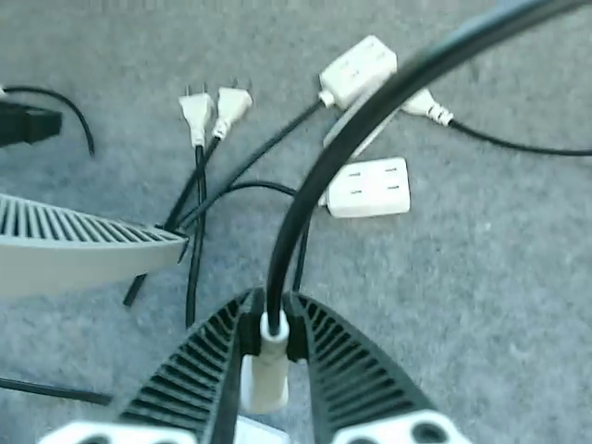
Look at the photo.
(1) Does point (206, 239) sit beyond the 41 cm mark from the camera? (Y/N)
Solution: N
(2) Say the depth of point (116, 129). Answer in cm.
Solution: About 33.9 cm
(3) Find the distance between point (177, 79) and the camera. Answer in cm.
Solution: About 34.7 cm
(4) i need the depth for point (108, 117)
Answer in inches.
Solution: About 13.6 in
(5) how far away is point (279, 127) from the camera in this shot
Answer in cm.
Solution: About 30.9 cm
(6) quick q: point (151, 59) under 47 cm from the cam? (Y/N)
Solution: Y
